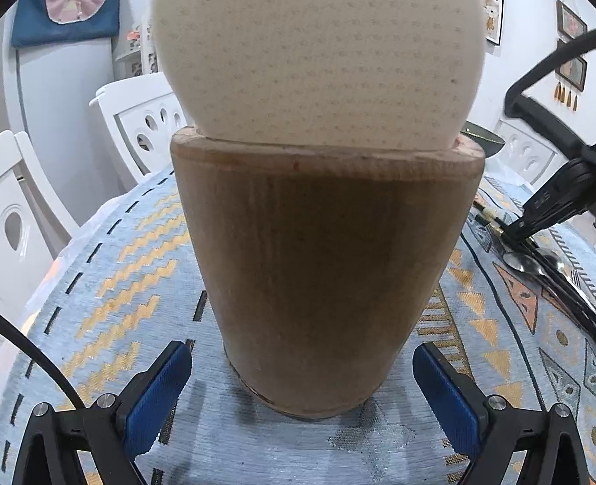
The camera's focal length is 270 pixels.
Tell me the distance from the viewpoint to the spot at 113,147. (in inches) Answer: about 14.1in
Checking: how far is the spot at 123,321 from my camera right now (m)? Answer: about 0.152m
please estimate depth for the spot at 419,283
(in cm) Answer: about 6.5cm
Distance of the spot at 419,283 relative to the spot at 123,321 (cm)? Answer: about 18.0cm
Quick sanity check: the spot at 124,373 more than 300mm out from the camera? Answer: no
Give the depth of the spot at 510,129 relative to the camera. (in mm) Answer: about 636mm
